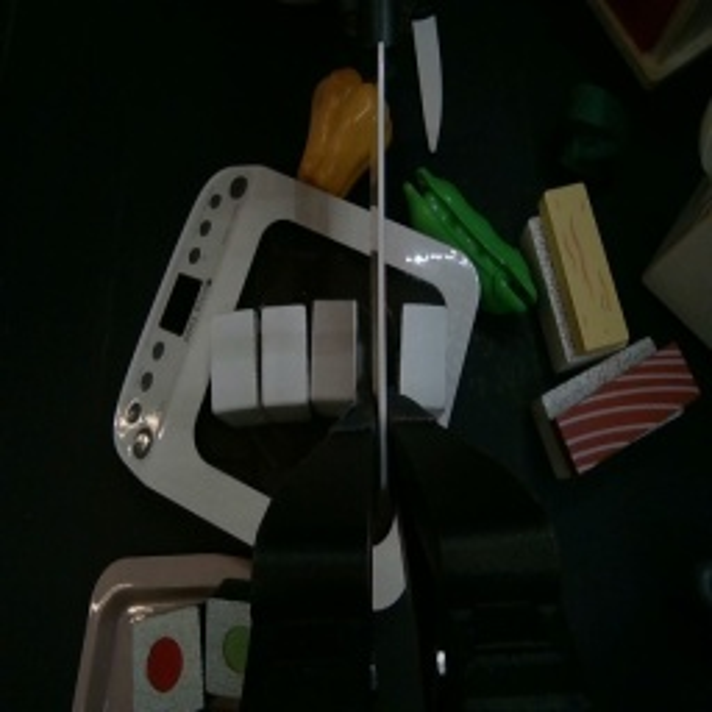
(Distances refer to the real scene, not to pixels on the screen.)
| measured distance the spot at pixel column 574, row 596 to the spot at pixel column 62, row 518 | 0.303 metres |
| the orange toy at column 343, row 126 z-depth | 0.271 metres |
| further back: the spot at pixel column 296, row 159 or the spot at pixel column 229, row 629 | the spot at pixel column 296, row 159 |
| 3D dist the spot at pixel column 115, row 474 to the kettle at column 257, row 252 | not visible |
